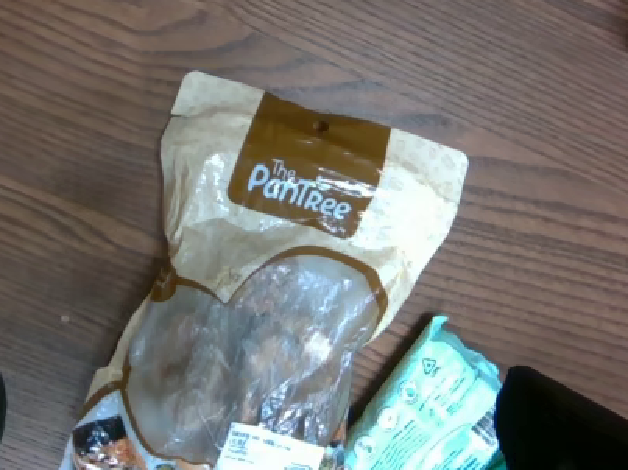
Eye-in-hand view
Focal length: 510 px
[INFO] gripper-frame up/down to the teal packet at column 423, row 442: Down: 15.8 cm.
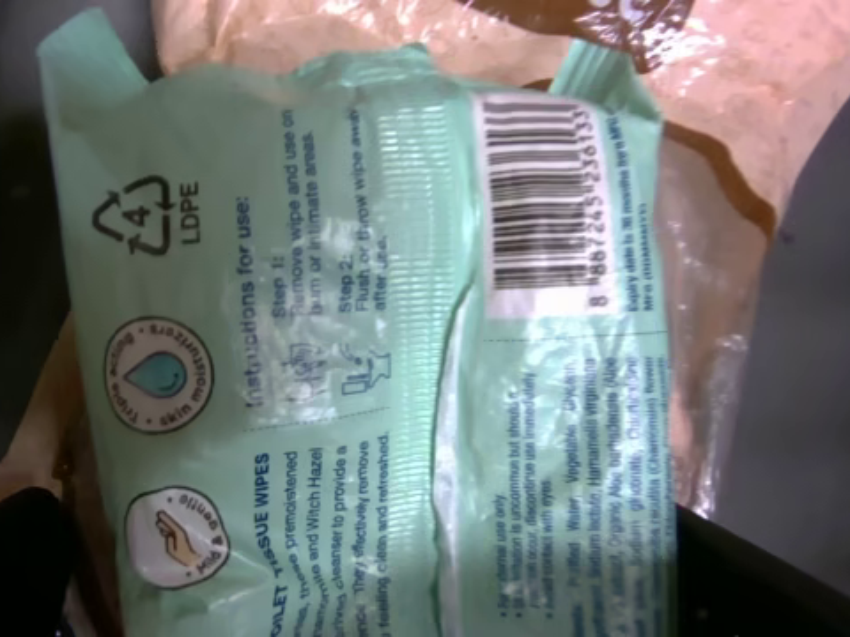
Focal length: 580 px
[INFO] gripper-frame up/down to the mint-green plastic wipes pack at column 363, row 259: Up: 4.9 cm.
